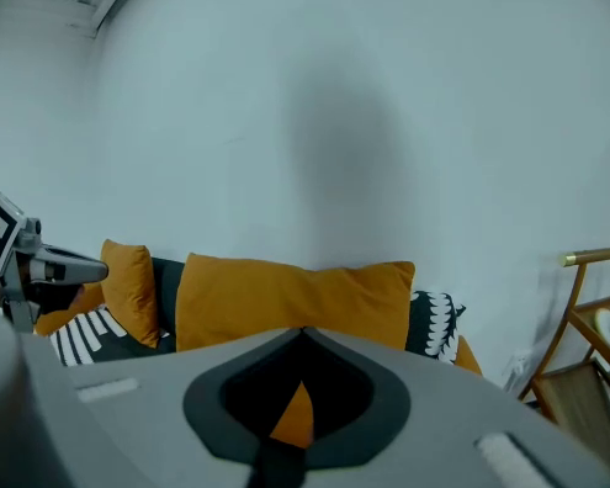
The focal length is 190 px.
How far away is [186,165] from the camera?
0.503 metres

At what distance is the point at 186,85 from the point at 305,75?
0.416m

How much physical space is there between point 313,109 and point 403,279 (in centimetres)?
37.5

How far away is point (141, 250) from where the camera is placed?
519 millimetres

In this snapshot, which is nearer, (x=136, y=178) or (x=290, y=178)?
(x=290, y=178)

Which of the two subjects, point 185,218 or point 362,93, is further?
point 185,218

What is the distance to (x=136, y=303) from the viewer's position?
0.515m

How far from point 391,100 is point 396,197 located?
0.195m

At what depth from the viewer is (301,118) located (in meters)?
0.357

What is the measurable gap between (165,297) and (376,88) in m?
0.896

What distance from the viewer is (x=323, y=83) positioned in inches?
12.50

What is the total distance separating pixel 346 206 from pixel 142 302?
748mm

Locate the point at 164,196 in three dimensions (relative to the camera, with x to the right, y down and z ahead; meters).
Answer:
(-0.518, -0.172, 0.581)

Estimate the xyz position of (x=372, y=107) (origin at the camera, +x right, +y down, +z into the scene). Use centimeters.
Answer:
(13.3, -26.7, 30.4)

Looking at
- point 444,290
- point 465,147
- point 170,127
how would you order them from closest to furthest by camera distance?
point 465,147 → point 444,290 → point 170,127

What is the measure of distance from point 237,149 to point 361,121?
0.305 meters

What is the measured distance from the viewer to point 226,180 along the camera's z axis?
465mm

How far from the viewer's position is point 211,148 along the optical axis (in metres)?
0.455

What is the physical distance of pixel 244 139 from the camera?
0.415 meters

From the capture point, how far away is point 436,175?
30.1cm

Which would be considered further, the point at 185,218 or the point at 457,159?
the point at 185,218

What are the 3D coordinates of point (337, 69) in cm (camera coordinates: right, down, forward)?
(6.7, -36.4, 29.9)

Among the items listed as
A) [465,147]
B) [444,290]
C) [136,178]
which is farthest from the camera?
[136,178]
